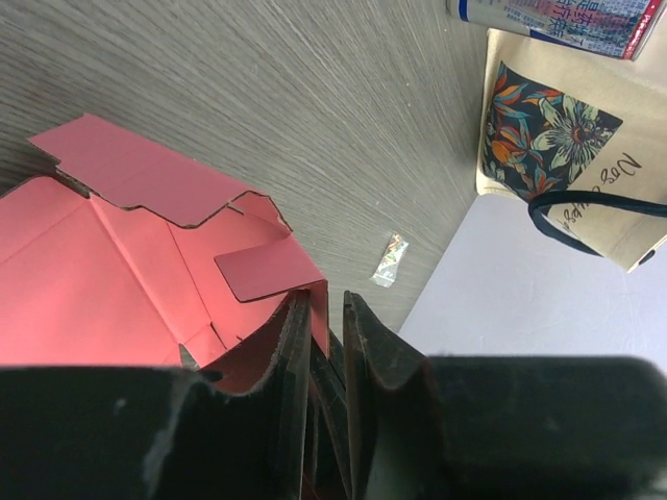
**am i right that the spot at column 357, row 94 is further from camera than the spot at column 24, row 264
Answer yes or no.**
yes

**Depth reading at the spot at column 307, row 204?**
I'd estimate 11.4 inches.

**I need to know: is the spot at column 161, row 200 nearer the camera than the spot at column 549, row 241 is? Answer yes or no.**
yes

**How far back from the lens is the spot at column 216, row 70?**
Close to 7.0 inches.

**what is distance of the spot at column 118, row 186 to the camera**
That's 4.3 inches.

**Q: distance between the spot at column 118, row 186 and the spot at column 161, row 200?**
approx 0.6 inches

